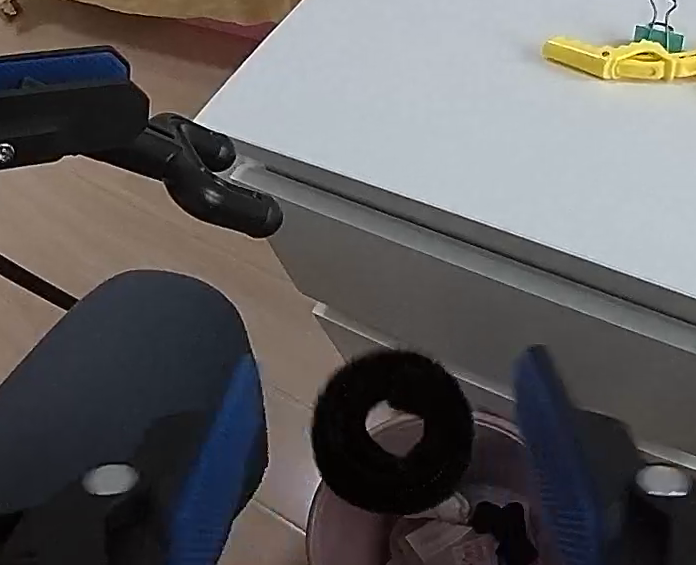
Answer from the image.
Input: Camera-to-pink bin at [433, 563] range?
Output: Approx. 56.5 cm.
Input: Checking: how far is point [345, 91] from the yellow hair clip at [647, 59]?
Output: Approx. 14.9 cm.
Input: From the camera, how far is point [606, 478]?
Output: Approx. 8.3 cm.
Input: Which sits further from the lens, the table at [582, 184] or point [622, 379]?
Output: Point [622, 379].
Input: I want to know how far the yellow hair clip at [647, 59] is from the camera.
Output: Approx. 24.8 cm.
Input: From where the camera stands, is point [636, 293] or point [345, 91] closer?
Output: Point [636, 293].
Input: How far off is point [184, 47] from whoever took this picture?
Output: Approx. 115.1 cm.
Input: From where this photo was taken, how far away is point [510, 307]?
Output: Approx. 29.6 cm.
